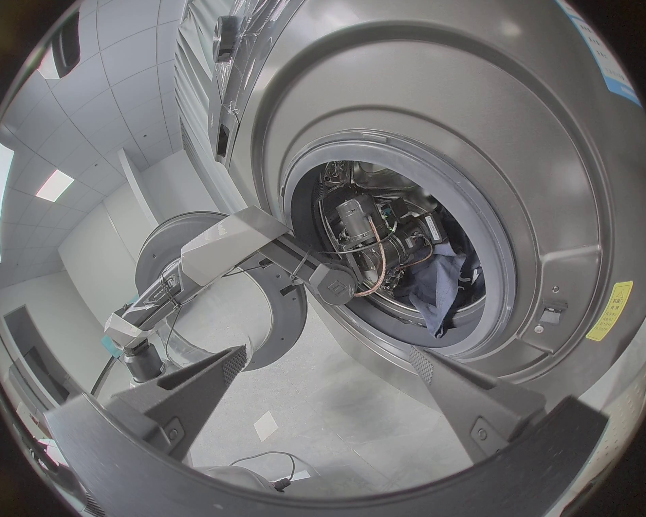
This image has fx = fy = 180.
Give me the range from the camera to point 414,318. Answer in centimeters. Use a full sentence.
Point 414,318 appears at a camera distance of 29.4 centimeters.
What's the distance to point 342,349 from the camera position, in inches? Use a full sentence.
From where the picture was taken, point 342,349 is about 25.0 inches away.
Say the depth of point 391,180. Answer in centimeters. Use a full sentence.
The depth of point 391,180 is 41.0 centimeters.
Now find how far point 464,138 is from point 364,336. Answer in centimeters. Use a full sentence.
A straight line from point 364,336 to point 464,138 would be 38.6 centimeters long.
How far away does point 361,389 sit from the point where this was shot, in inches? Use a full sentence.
In camera coordinates, point 361,389 has a depth of 18.9 inches.
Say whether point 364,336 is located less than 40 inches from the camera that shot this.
Yes
